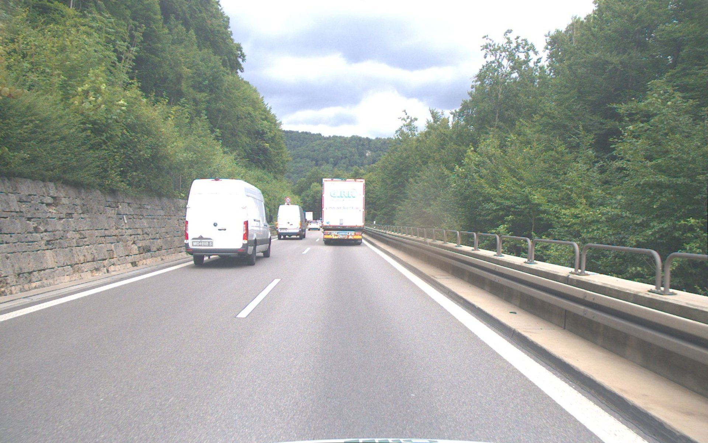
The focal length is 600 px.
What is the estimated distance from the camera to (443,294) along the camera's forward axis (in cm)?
1258

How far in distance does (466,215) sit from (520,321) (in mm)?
27880

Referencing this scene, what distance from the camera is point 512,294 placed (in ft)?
34.6

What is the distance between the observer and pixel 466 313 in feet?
33.1

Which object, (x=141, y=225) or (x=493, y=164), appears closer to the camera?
(x=141, y=225)

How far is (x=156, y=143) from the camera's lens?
20437 millimetres

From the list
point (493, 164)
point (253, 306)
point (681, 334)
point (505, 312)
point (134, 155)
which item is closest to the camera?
point (681, 334)

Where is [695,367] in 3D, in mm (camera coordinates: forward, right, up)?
(5113, 2883, -1224)

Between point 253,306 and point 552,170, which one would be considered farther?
point 552,170

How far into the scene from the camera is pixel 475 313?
9.97 metres

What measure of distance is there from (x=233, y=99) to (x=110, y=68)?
6171 centimetres

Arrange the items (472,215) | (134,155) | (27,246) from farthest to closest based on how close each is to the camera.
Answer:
(472,215) > (134,155) > (27,246)

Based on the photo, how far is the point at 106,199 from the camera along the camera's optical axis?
17.2m

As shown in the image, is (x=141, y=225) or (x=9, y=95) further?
(x=141, y=225)

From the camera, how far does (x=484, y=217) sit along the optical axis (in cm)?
3050

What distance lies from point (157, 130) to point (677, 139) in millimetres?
16298

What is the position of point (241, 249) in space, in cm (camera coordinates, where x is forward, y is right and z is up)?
(1719, -341, -87)

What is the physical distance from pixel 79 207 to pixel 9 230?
358 cm

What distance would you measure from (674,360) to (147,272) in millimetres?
14758

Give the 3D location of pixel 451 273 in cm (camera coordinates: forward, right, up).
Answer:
(1607, 247, -142)

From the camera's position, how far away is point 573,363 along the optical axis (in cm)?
599

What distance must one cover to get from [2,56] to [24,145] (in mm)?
2835

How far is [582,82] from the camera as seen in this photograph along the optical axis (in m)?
32.0
